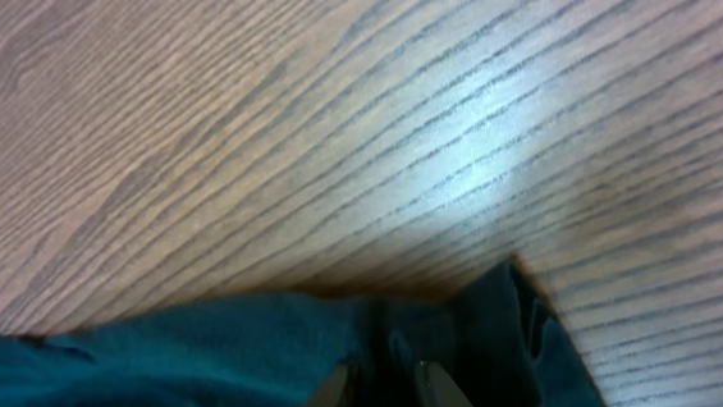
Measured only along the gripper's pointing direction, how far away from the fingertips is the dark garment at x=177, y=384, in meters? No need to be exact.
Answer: Approximately 0.10 meters.
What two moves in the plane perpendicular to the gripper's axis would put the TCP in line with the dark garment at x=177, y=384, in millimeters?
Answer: Aligning the claw with the dark garment at x=177, y=384 in the gripper frame takes 116 millimeters to the left and 103 millimeters down.
